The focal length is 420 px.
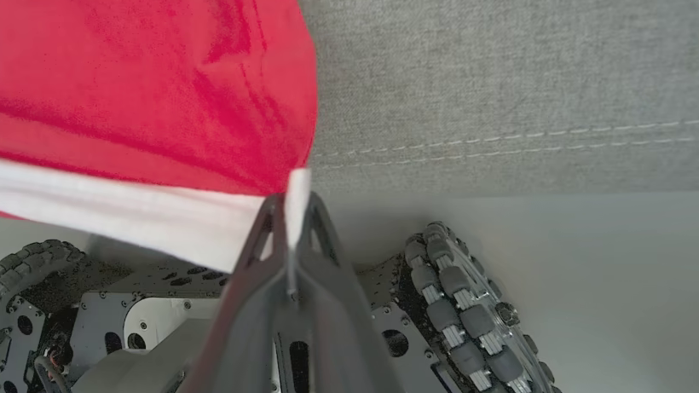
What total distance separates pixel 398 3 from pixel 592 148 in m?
0.073

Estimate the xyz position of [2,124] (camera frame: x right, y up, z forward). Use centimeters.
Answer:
(-12.9, 2.7, 13.4)

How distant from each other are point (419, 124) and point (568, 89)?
0.041m

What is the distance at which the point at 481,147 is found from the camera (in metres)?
0.141

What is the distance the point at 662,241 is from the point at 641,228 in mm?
17

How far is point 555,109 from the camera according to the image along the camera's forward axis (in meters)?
0.131

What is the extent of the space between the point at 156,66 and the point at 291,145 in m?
0.052

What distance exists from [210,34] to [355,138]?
0.188ft

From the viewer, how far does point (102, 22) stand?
0.404ft

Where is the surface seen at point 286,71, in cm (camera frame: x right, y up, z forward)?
(-1.9, 3.7, 12.3)

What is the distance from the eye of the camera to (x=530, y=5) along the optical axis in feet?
0.388

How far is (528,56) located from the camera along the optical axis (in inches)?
4.88

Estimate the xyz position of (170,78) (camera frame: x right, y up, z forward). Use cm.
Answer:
(-5.7, 3.8, 12.6)

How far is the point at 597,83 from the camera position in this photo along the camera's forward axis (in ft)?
0.415

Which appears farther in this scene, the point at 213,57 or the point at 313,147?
the point at 313,147

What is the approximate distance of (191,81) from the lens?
0.411 feet

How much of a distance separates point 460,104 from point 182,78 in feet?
0.284

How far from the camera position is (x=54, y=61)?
0.424ft

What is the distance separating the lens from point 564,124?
0.439 ft
